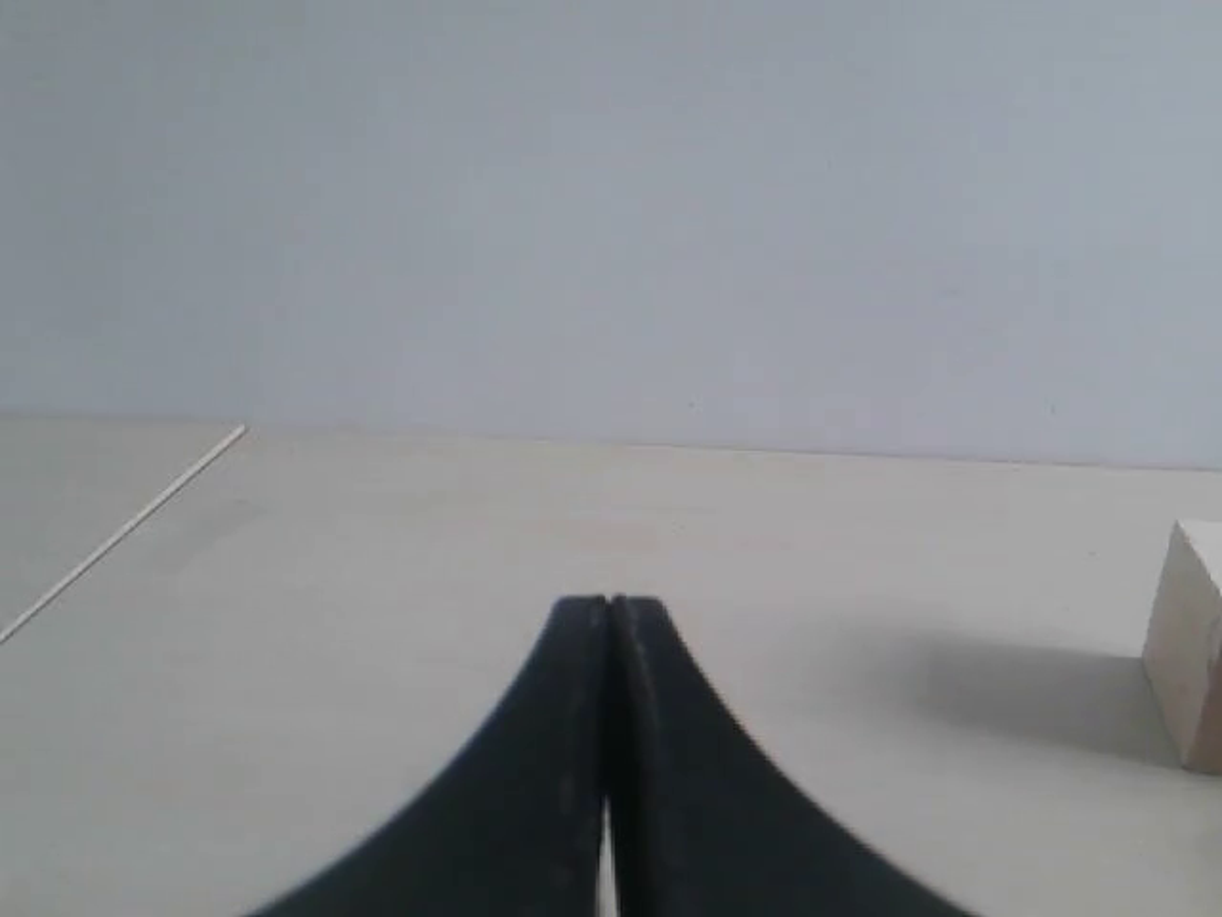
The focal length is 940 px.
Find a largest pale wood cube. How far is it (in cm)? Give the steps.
Position in the image: (1186, 621)
Endpoints: (1182, 522), (1182, 761)
Apparent span = 761 - 522 = 239 px
Real span: about 10.4 cm
Depth = focal length * real span / apparent span = 940 * 10.4 / 239 = 40.9 cm
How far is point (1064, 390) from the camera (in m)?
0.65
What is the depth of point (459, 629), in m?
0.49
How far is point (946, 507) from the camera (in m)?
0.61
